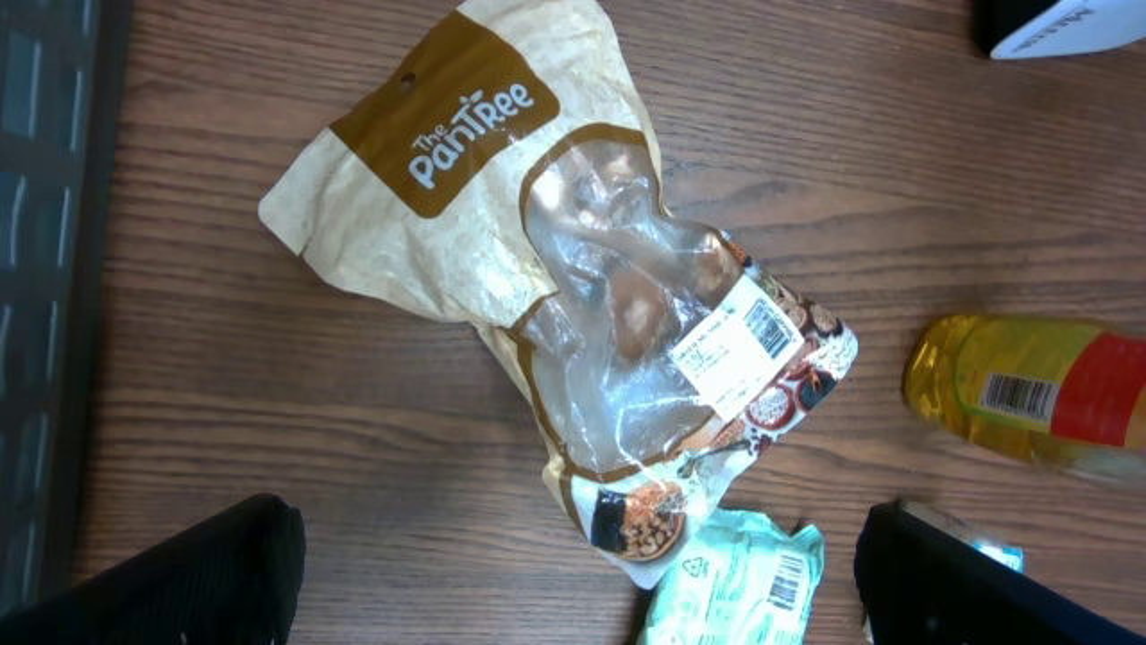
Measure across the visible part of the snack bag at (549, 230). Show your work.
Real span: about 20.9 cm
Endpoints: (393, 77), (767, 443)
Span in the image = sqrt((767 - 393)^2 + (443 - 77)^2) = 523 px
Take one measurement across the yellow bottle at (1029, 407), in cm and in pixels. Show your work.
Real span: about 6.0 cm
Endpoints: (1019, 458), (1047, 319)
Span in the image = sqrt((1047 - 1019)^2 + (458 - 319)^2) = 142 px
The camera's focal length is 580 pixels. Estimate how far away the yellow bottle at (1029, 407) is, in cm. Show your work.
Depth = focal length * real span / span in the image = 580 * 6.0 / 142 = 24.5 cm
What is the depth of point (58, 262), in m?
0.182
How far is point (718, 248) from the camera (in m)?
0.242
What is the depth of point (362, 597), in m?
0.253
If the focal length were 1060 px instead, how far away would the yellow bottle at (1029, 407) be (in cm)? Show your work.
Depth = focal length * real span / span in the image = 1060 * 6.0 / 142 = 44.8 cm
